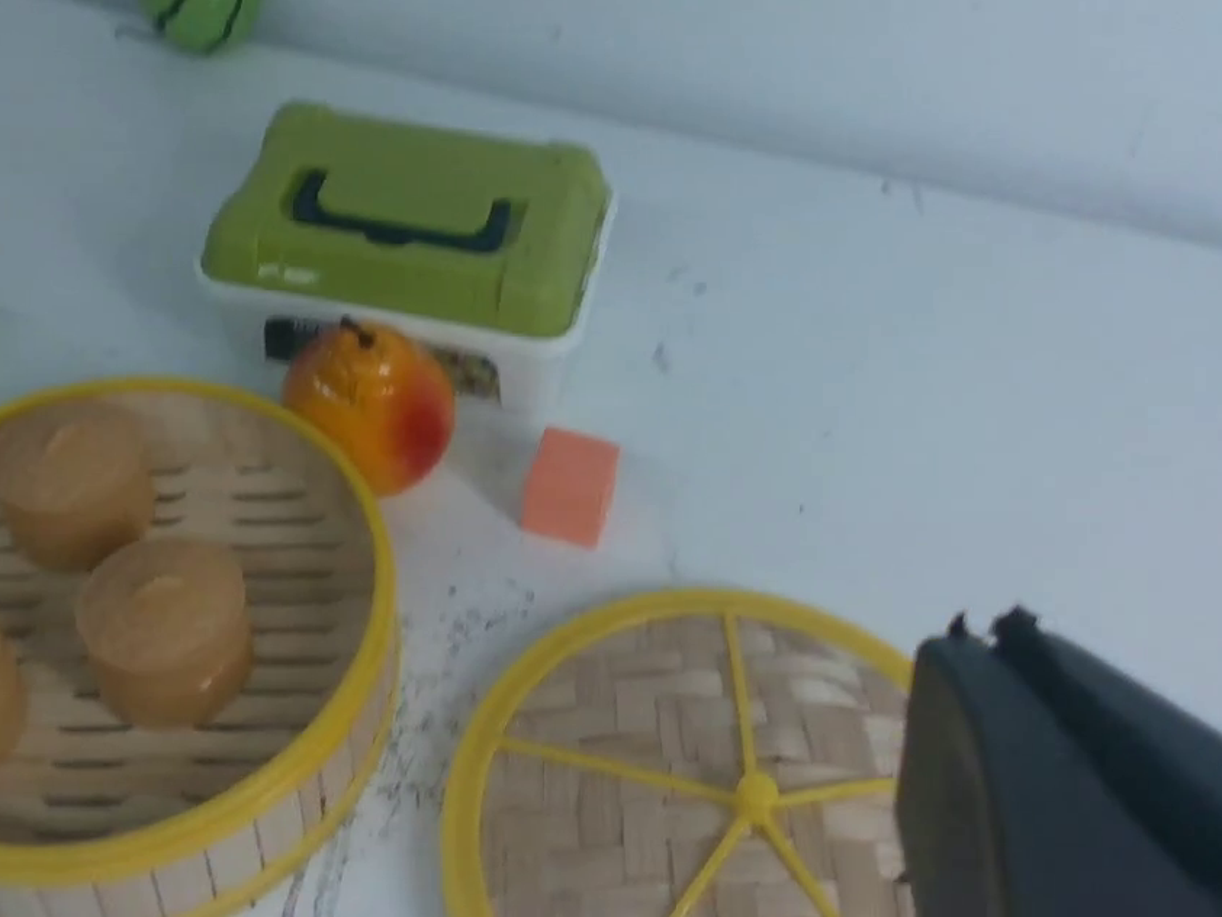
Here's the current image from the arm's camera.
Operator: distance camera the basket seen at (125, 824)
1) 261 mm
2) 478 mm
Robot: 2)
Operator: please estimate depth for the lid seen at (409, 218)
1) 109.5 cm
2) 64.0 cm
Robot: 2)
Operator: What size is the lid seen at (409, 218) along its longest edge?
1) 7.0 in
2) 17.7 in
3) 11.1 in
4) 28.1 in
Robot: 1)
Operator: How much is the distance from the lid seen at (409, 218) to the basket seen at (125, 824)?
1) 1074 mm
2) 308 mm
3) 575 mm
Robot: 2)
